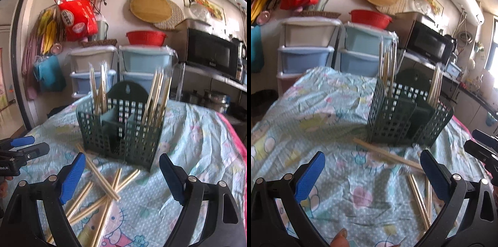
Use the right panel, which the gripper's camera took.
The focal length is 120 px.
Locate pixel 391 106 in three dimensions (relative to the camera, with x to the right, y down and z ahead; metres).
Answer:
(0.028, -0.029, 0.193)

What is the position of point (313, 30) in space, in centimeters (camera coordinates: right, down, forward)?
(-31.6, -48.7, 40.2)

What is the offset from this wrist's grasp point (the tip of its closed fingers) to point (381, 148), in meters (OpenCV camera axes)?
(0.019, 0.018, 0.103)

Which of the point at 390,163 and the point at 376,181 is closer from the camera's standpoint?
the point at 376,181

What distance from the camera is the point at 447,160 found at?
0.253m

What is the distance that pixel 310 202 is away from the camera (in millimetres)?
112

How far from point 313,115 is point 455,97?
175.5 cm

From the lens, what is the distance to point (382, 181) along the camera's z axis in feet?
0.574

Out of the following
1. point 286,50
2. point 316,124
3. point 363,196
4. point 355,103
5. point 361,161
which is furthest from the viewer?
point 286,50

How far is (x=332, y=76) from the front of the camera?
18.71 inches

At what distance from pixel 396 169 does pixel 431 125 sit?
0.399 ft

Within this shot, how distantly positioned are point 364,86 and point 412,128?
0.318 m

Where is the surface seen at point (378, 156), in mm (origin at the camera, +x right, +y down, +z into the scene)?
(8, 63, 214)

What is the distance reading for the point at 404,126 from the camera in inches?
8.89

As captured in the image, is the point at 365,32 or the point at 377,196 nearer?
the point at 377,196

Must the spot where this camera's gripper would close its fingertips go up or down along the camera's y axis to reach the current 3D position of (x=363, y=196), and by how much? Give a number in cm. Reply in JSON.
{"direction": "down", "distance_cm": 7.3}

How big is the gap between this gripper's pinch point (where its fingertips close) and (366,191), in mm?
73

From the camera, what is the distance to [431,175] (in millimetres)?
85

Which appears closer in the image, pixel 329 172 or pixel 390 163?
pixel 329 172

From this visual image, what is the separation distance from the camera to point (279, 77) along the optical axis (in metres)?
0.464

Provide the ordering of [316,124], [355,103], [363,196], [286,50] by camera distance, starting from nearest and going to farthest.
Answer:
[363,196] < [316,124] < [355,103] < [286,50]

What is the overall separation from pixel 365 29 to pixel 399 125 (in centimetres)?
58.3

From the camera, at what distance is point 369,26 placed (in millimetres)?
496

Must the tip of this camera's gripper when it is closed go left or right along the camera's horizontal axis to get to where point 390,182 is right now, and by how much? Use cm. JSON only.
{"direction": "right", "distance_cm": 3.2}

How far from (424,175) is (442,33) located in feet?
5.765

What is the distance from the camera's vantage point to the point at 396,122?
0.709ft

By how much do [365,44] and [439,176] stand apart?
2.332 feet
